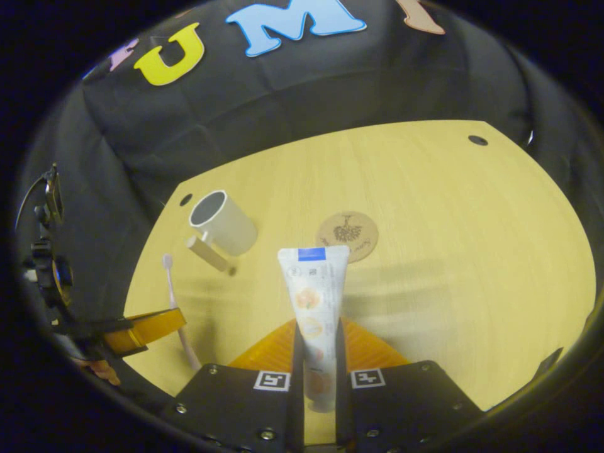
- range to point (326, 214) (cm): 34
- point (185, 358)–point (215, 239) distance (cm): 26
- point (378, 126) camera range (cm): 48
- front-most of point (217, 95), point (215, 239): point (215, 239)
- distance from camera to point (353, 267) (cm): 26
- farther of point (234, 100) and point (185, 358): point (234, 100)
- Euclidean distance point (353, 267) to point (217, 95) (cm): 68
